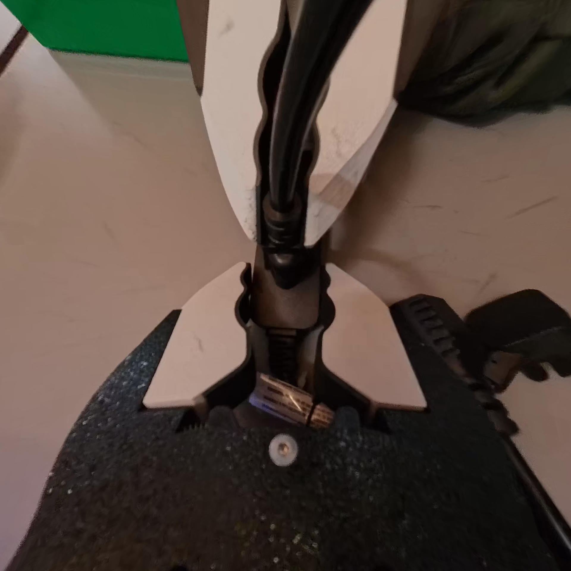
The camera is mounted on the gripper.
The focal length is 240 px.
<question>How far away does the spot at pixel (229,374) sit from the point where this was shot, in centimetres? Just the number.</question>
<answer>6.8</answer>
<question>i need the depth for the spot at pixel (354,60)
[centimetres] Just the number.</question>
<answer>8.0</answer>
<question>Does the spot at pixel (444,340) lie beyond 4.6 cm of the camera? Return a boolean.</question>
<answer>True</answer>
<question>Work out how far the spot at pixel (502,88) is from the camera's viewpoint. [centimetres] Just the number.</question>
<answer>15.6</answer>
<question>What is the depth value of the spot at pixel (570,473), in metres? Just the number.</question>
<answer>0.117</answer>
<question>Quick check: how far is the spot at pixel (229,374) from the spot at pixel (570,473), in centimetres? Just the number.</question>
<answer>17.6</answer>
